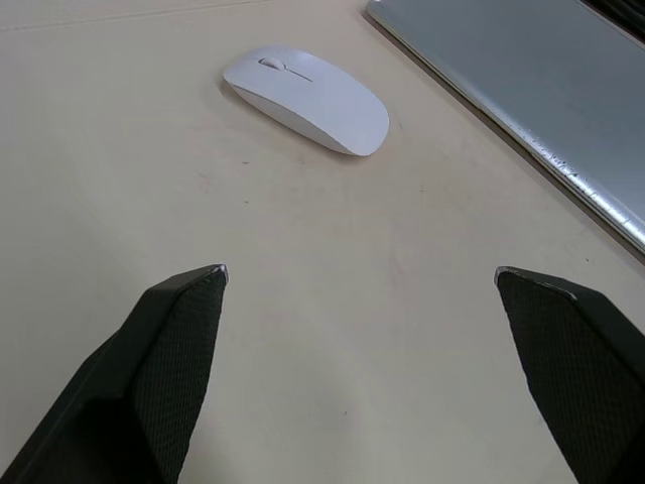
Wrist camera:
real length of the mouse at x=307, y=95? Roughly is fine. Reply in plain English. Physically, the mouse at x=307, y=95 is about 110mm in length.
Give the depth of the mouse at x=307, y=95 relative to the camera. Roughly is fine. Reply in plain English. The depth of the mouse at x=307, y=95 is 253mm.
